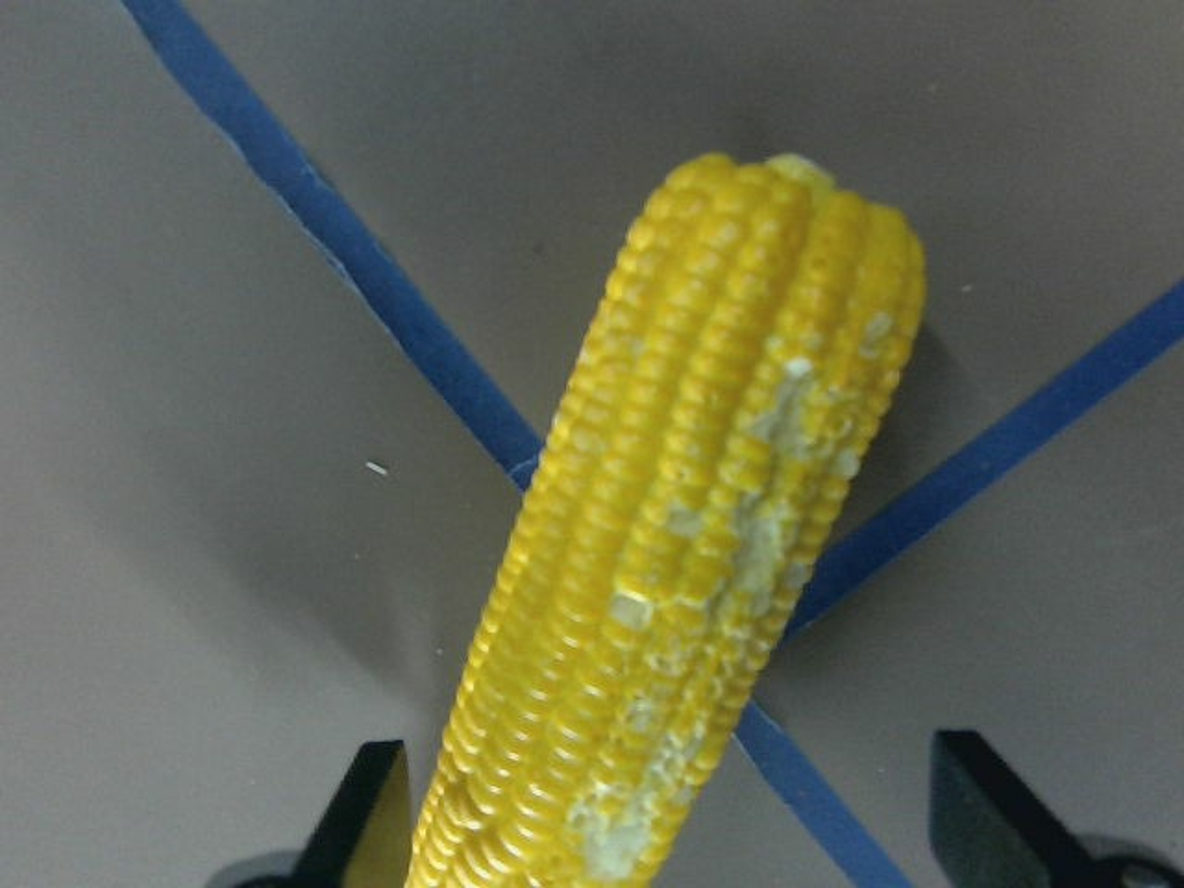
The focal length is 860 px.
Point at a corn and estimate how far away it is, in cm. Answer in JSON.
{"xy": [750, 341], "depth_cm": 12.6}
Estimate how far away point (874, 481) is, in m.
0.177
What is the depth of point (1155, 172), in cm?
16.8
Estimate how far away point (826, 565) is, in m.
0.180
